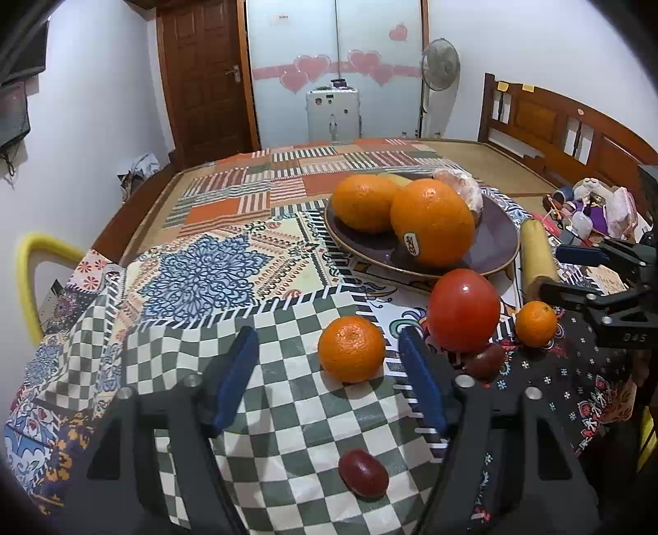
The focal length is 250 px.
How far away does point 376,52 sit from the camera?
150.3 cm

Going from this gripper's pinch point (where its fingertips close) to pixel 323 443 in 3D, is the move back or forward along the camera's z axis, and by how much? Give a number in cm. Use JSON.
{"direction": "back", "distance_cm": 2.2}

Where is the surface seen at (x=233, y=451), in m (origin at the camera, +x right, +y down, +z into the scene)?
(-0.050, 0.096, 0.097)

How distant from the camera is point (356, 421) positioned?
0.382 ft

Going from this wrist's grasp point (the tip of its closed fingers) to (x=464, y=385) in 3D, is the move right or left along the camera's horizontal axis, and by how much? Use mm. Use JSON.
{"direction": "right", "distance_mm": 44}

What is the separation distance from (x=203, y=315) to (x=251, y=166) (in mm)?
972

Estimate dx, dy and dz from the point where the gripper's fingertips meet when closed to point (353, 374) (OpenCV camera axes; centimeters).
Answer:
(1.2, 2.2, -0.9)

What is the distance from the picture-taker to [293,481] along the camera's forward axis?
0.091 metres

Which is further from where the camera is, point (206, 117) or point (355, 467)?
point (206, 117)

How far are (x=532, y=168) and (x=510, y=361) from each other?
1493 millimetres

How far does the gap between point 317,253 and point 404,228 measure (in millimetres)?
92

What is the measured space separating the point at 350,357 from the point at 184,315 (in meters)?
0.144

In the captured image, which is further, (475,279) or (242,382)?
(475,279)

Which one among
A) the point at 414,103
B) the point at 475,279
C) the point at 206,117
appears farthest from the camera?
the point at 206,117

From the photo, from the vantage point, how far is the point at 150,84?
59.74 inches

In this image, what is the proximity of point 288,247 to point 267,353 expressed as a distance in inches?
4.50

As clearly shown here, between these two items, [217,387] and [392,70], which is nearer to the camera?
[217,387]

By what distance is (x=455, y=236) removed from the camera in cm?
15.2

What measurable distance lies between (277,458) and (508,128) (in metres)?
1.773

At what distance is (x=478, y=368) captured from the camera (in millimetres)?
120

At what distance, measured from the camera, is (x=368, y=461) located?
0.089 metres

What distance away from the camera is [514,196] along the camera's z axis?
2.446 feet

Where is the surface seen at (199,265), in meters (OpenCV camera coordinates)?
(-0.131, 0.000, 0.229)

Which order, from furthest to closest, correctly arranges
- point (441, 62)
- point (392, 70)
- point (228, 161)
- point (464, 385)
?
point (392, 70) → point (441, 62) → point (228, 161) → point (464, 385)

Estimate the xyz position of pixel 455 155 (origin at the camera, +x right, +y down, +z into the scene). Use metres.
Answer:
(0.623, -0.545, 1.063)

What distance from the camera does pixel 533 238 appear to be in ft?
0.575

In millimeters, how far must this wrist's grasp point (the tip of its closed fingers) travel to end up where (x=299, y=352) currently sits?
36
